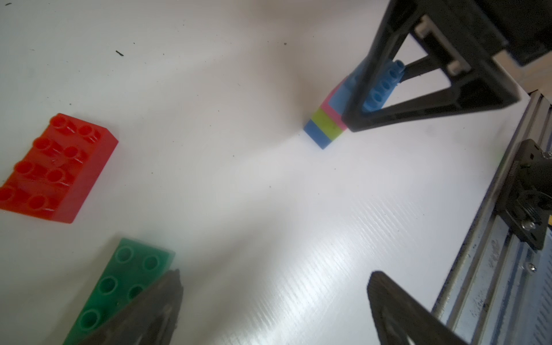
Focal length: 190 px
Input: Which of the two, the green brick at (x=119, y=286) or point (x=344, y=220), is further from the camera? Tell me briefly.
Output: Probably point (x=344, y=220).
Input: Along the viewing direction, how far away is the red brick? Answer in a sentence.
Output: It's about 12.3 cm away.
